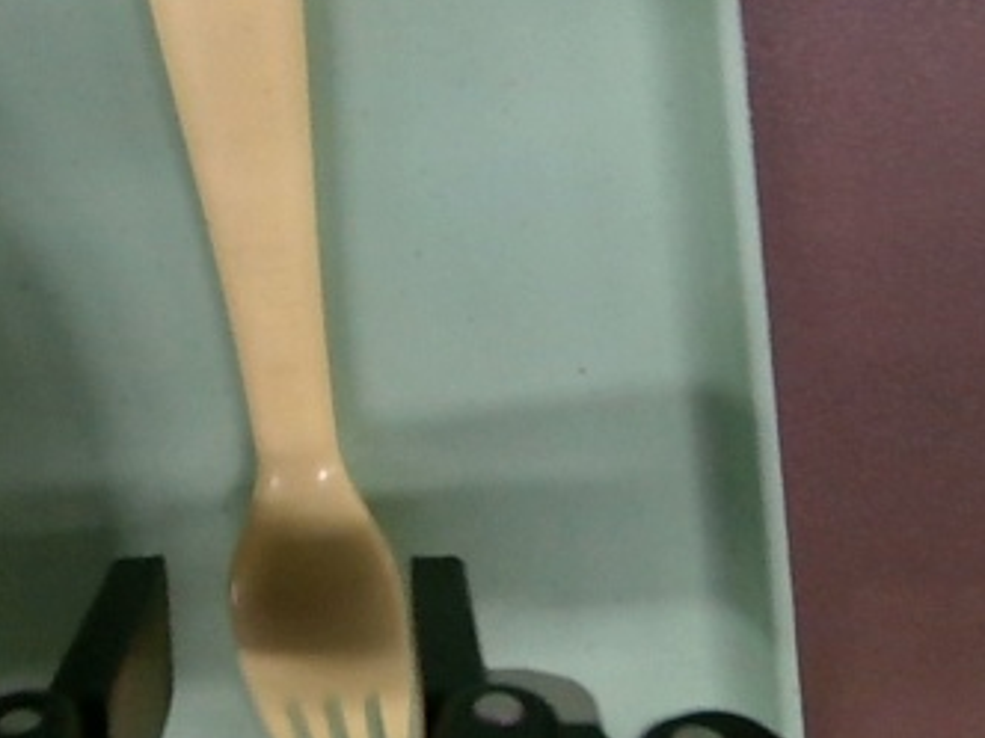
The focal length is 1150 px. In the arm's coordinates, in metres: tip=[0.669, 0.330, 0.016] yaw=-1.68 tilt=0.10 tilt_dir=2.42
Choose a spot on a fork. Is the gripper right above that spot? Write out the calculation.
Fork: pixel (253, 256)
Where the gripper would land: (287, 617)
Gap right in the image ≈ -0.003 m
Gap up in the image ≈ 0.053 m
Image right, in the arm's axes = (cos(yaw), sin(yaw)) = (cos(-1.68), sin(-1.68)) = (-0.109, -0.994)
Image up, in the arm's axes = (-sin(yaw), cos(yaw)) = (0.994, -0.109)
Move = gap right · image right + gap up · image up = -0.003 · (-0.109, -0.994) + 0.053 · (0.994, -0.109) = (0.053, -0.003) m
New position = tip + move = (0.669, 0.330) + (0.053, -0.003) = (0.722, 0.327) m
Distance to move = √(0.053² + (-0.003)²) = 0.053 m
Lined up (within 0.02 m)? 0.053 ≥ 0.02, so no
